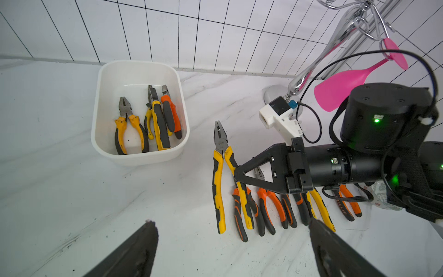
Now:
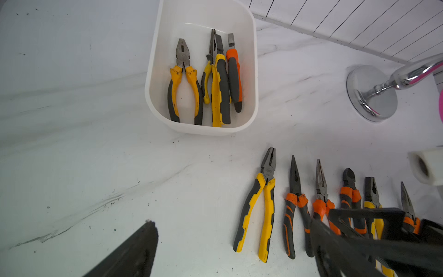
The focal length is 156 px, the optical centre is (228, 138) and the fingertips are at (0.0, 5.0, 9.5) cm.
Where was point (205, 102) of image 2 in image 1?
[149, 138]
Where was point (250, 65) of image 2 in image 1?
[181, 103]
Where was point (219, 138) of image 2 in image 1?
[167, 163]
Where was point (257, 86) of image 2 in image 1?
[186, 115]
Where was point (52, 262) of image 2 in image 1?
out of view
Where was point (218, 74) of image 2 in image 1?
[155, 114]
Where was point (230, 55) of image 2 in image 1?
[164, 99]
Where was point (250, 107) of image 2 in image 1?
[185, 131]
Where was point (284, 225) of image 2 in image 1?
[234, 216]
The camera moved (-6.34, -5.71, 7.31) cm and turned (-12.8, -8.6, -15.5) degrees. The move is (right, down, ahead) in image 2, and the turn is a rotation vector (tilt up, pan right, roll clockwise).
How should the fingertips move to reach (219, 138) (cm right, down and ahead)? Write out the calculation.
Same point in image 1: (167, 163)
Lens distortion: small
Corrected for the turn = (167, 163) rotated by (12.8, 8.6, 15.5) degrees = (193, 115)
Parallax in x = 193 − 219 = -26 px
Pixels from centre = 193 − 228 = -35 px
Depth = (focal length × move right − pixels from centre × move ahead) ÷ parallax = (156 × (-6.34) − (-35) × 7.31) ÷ (-26) = (-989.04 − (-255.85)) ÷ (-26) = -733.19 ÷ (-26) = 28.2 cm
Right of the camera = (x − centre x) × depth ÷ focal length = (219 − 228) × 28.2 ÷ 156 = -1.6 cm
Down from the camera = (y − centre y) × depth ÷ focal length = (138 − 138) × 28.2 ÷ 156 = 0.0 cm
Offset = (right, down, depth) − fingertips = (-1.6, 0.0, 28.2) − (0.0, 5.0, 9.5) = (-1.6, -5.0, 18.7) cm
Between the fingers? no
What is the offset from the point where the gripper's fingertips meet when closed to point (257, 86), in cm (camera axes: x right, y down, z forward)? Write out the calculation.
Same point in image 1: (186, 115)
Lens distortion: small
Corrected for the turn = (186, 115) rotated by (12.8, 8.6, 15.5) degrees = (221, 71)
Parallax in x = 221 − 257 = -36 px
Pixels from centre = 221 − 228 = -7 px
Depth = (focal length × move right − pixels from centre × move ahead) ÷ parallax = (156 × (-6.34) − (-7) × 7.31) ÷ (-36) = (-989.04 − (-51.17)) ÷ (-36) = -937.87 ÷ (-36) = 26.1 cm
Right of the camera ≈ 4.8 cm
Down from the camera ≈ -8.3 cm
Offset = (right, down, depth) − fingertips = (4.8, -8.3, 26.1) − (0.0, 5.0, 9.5) = (4.8, -13.3, 16.6) cm
Between the fingers? no
